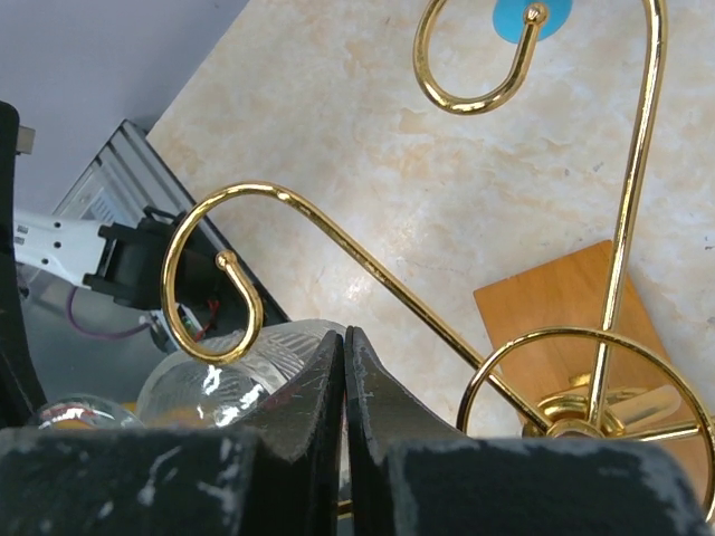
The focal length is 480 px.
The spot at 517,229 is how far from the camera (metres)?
Somewhere near 0.443 m.

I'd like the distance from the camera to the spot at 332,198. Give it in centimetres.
That's 53.5 cm.

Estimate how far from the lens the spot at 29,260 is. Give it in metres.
It's 0.426 m away.

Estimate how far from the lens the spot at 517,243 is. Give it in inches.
Depth: 17.4 in.

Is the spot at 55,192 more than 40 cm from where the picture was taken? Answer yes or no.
yes

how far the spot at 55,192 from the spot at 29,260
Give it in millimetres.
They're about 350 mm apart.

